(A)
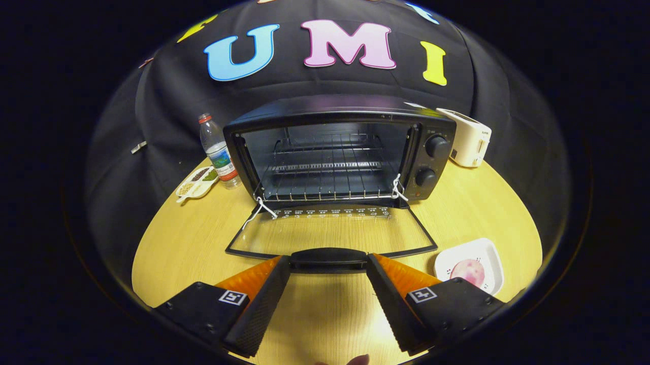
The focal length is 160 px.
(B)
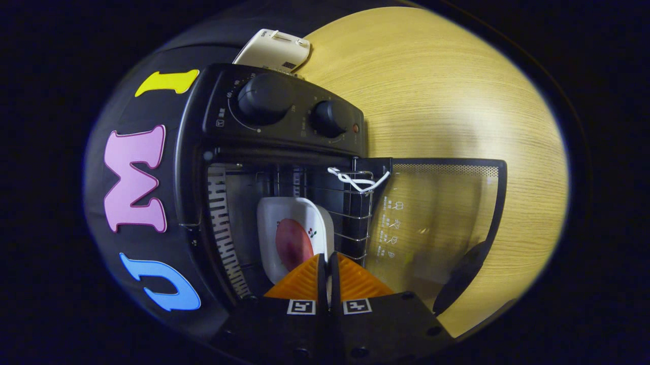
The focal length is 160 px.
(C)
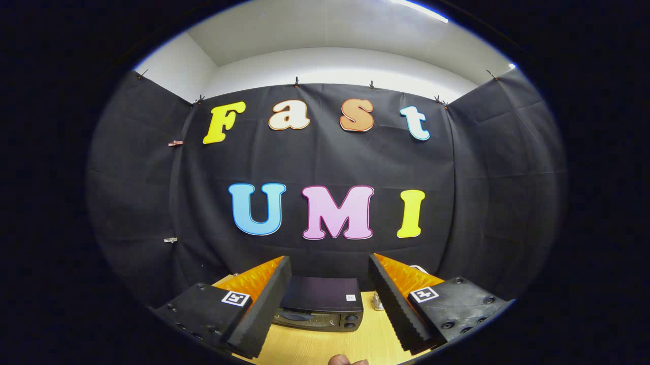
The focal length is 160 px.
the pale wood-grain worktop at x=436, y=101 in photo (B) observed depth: 0.136 m
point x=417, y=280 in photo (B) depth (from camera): 0.148 m
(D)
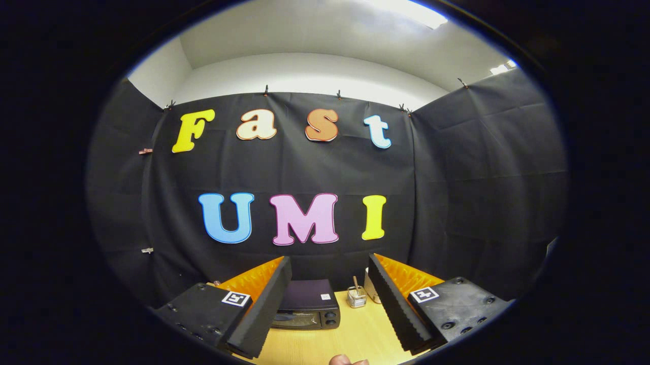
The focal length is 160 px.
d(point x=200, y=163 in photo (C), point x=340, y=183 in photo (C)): 0.860 m
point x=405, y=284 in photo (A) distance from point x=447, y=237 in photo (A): 0.222 m
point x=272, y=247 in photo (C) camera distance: 0.749 m
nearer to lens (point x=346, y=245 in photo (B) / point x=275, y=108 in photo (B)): point x=275, y=108 in photo (B)
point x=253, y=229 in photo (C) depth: 0.753 m
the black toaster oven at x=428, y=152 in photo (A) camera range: 0.208 m
